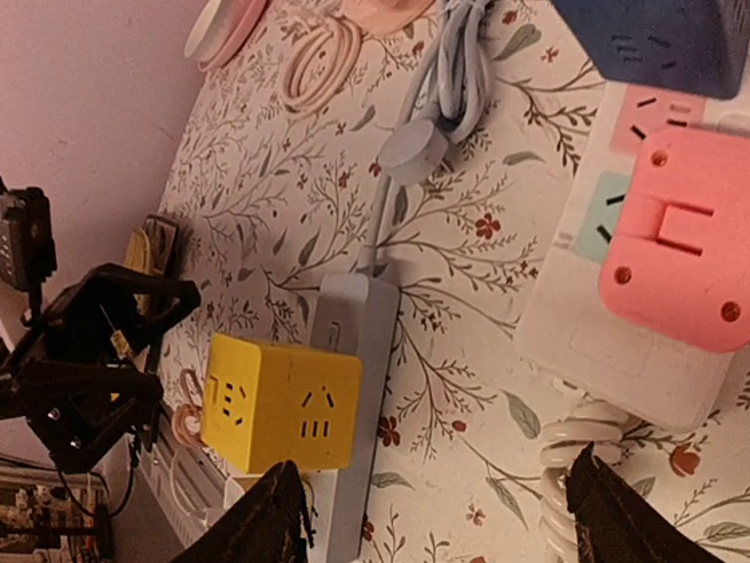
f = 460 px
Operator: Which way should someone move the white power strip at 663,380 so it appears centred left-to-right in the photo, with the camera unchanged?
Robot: Left
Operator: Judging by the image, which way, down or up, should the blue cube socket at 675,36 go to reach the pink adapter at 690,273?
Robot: Down
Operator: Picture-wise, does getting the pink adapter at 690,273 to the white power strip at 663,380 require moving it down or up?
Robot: Down
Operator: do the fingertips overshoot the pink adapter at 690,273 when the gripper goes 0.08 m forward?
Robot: Yes
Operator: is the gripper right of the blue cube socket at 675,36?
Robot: No
